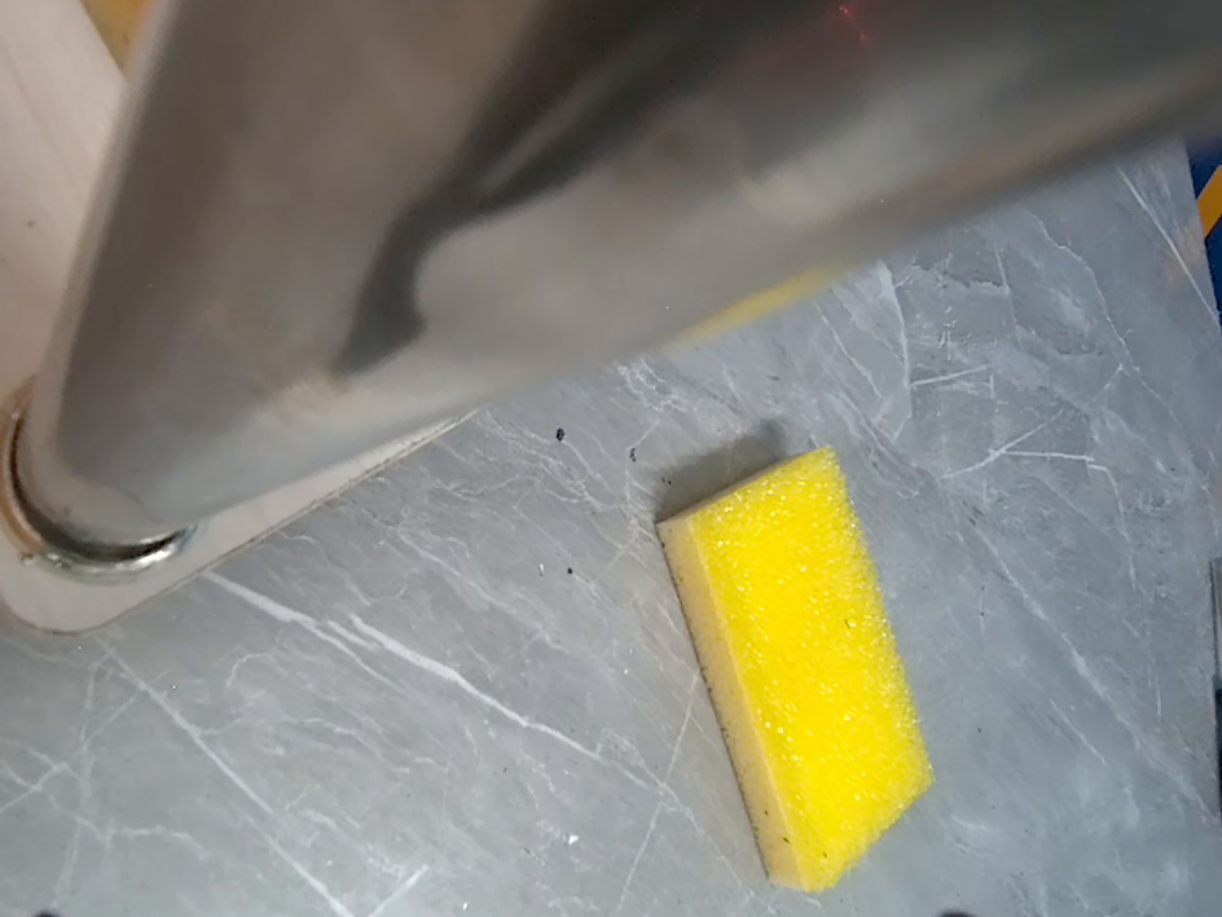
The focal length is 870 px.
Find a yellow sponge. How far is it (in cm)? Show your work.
Location: (772, 565)
Opposite edges: (744, 482), (862, 853)
Size in pixels = √((862 - 744)² + (853 - 482)²) = 389 px
Actual size ≈ 11.9 cm
Depth = focal length · actual size / size in pixels = 870 · 11.9 / 389 = 26.6 cm
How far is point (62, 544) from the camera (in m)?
0.124
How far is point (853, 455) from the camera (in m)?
0.343
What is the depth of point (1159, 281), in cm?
53.6
